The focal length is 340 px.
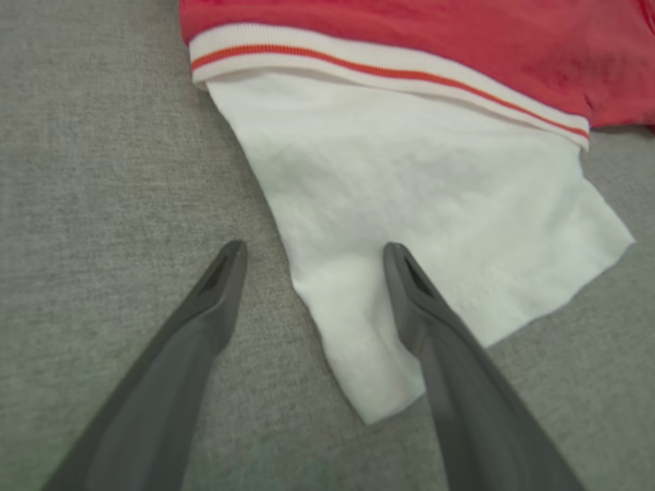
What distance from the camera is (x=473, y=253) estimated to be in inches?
4.28

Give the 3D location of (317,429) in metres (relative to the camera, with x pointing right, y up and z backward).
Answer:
(-0.002, -0.045, -0.081)

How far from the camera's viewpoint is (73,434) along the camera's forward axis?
65mm

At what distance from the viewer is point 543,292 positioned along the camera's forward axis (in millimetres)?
114

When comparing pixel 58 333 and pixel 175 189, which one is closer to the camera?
pixel 58 333

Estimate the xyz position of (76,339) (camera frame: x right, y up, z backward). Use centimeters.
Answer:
(-5.7, -2.1, -7.1)

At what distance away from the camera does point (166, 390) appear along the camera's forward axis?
0.061m

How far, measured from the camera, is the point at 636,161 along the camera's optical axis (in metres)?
0.183

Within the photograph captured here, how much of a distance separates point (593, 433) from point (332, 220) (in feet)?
0.348

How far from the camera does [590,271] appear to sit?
0.413ft

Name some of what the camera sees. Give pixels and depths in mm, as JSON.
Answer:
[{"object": "white cloth", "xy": [414, 204], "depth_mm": 103}]

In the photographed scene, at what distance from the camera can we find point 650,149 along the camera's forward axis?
19.6 cm

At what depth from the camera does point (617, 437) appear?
0.110 meters

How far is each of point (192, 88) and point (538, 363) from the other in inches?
5.75

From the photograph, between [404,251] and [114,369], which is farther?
[404,251]

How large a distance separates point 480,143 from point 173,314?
0.349 ft

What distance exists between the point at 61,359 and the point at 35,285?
1.9 centimetres

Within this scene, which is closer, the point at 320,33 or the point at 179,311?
the point at 179,311
